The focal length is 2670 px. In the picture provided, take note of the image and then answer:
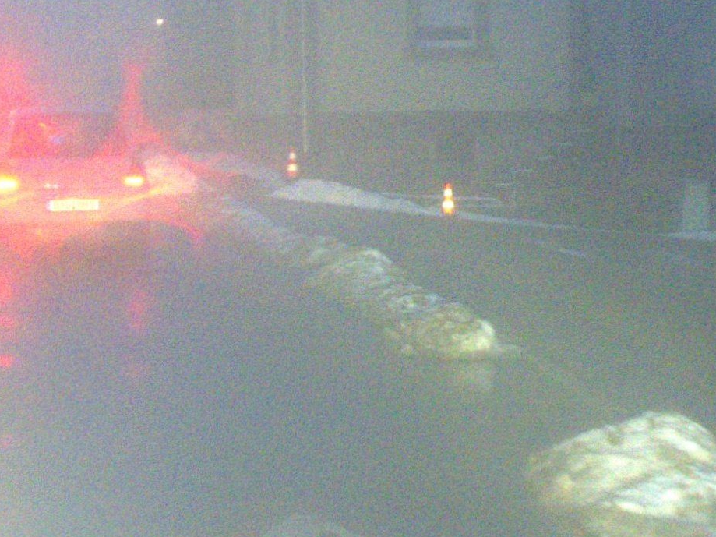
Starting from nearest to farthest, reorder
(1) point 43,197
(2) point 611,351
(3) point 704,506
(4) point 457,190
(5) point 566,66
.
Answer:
1. (3) point 704,506
2. (2) point 611,351
3. (1) point 43,197
4. (4) point 457,190
5. (5) point 566,66

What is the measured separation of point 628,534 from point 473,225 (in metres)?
27.4

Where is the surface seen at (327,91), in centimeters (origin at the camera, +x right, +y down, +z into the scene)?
(-45, -260, 3942)

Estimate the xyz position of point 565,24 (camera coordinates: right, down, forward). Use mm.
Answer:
(3104, -3619, 39833)

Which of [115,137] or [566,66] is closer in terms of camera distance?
[115,137]

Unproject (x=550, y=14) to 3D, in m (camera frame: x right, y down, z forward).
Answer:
(2.88, -3.78, 39.85)

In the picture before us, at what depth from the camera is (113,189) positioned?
84.3 ft

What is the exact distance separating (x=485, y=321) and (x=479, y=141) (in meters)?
22.8

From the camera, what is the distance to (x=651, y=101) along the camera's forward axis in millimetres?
38889

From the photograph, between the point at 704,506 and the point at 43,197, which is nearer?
the point at 704,506

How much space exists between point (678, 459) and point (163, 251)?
1516 centimetres

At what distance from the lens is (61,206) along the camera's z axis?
83.9 feet

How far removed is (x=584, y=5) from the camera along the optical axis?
39959 mm

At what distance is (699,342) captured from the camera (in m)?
17.5

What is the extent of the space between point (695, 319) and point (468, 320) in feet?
8.11

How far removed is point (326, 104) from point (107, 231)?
14169 millimetres

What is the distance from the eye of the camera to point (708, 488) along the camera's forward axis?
35.0ft

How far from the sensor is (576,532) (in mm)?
10744

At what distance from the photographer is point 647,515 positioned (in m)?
10.3

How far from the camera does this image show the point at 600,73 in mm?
39946

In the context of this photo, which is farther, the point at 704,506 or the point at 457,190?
the point at 457,190

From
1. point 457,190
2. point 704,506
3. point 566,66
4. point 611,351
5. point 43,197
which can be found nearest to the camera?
point 704,506

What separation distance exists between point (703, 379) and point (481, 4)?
24.2 metres
